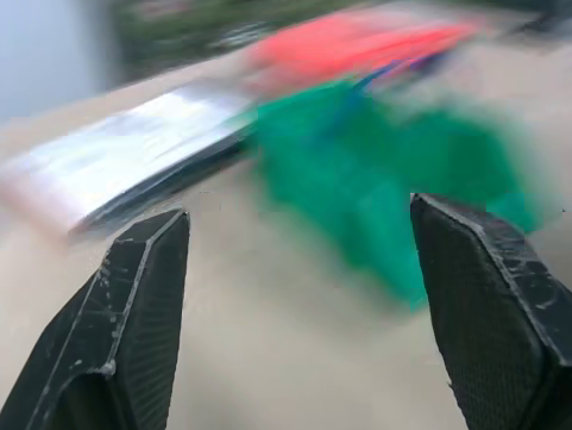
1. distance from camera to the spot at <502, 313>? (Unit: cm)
about 6.7cm
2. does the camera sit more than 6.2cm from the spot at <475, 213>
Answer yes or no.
yes
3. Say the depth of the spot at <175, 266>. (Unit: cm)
about 8.6cm
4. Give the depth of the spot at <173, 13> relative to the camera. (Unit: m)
about 0.816m
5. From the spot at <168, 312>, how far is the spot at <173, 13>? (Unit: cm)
about 84.9cm
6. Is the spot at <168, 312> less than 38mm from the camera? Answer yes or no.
no
